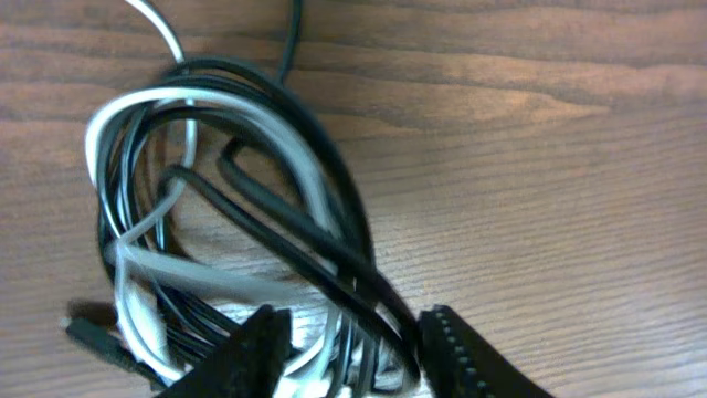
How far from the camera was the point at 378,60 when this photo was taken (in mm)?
157

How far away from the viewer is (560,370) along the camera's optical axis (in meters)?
0.19

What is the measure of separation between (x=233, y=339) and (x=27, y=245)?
0.414ft

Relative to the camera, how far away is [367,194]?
0.16 metres

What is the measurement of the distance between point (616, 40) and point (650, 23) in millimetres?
20

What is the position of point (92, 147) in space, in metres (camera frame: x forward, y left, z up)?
(0.140, 0.104, 0.021)

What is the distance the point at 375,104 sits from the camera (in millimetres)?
159

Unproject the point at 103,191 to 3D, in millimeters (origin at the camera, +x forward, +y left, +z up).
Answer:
(137, 97, 3)

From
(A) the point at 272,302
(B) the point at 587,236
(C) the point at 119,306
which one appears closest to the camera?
(C) the point at 119,306

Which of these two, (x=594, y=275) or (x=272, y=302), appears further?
(x=594, y=275)

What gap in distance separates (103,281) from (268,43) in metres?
0.12

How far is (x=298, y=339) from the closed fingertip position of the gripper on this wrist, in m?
0.08

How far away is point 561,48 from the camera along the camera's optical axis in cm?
17.1

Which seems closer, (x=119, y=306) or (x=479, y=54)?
(x=119, y=306)

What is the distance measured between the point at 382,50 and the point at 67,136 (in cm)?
13.3

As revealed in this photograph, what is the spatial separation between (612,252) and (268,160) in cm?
18.1

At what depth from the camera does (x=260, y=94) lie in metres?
0.14

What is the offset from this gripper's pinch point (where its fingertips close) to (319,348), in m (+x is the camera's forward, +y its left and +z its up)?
(0.058, 0.015, -0.030)

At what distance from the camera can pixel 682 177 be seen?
0.19 m

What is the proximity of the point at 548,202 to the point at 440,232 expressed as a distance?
2.30 inches

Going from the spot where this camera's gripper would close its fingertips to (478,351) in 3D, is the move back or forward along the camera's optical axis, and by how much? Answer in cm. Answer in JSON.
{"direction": "back", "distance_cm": 2.6}

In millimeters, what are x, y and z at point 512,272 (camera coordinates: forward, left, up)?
(179, -78, -36)

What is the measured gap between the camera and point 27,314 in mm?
144

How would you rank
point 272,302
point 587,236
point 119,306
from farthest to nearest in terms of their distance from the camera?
point 587,236
point 272,302
point 119,306

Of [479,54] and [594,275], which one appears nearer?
[479,54]

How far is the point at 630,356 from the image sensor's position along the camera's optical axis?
19.7 cm

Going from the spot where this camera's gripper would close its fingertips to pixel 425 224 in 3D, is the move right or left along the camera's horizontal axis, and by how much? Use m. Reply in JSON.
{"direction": "right", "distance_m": 0.034}
